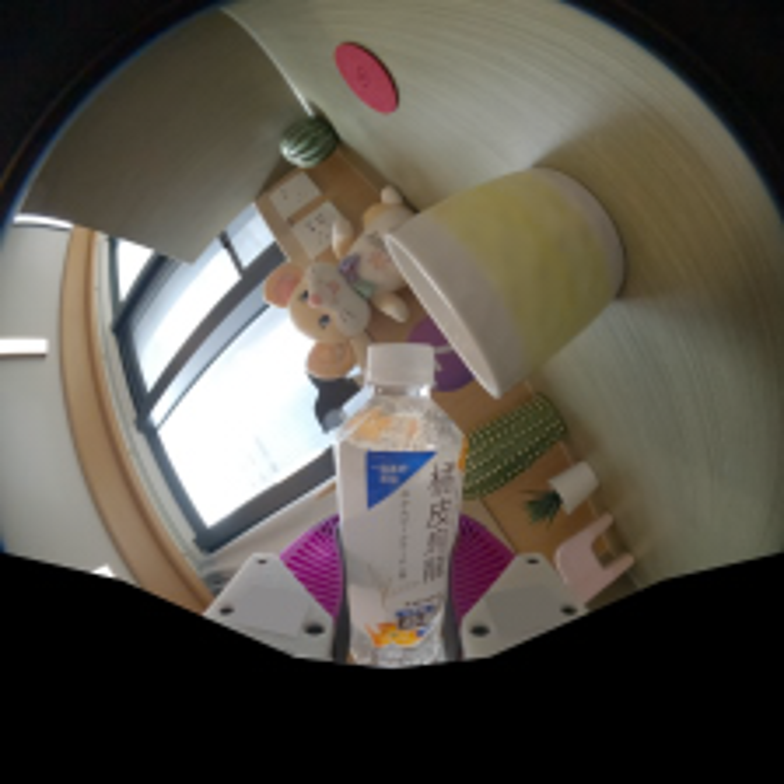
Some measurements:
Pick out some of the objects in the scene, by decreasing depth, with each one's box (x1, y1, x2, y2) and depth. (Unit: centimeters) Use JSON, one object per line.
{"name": "purple round object", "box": [410, 318, 472, 392], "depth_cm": 45.4}
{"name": "plush mouse toy", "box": [262, 189, 413, 378], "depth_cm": 38.1}
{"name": "green cactus", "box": [462, 396, 567, 500], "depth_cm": 36.1}
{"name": "green striped ball", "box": [280, 116, 340, 168], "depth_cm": 34.7}
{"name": "small potted plant", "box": [528, 462, 598, 525], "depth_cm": 33.4}
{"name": "pink plastic stand", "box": [553, 514, 634, 602], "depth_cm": 32.8}
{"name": "yellow white cup", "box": [385, 168, 623, 396], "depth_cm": 9.2}

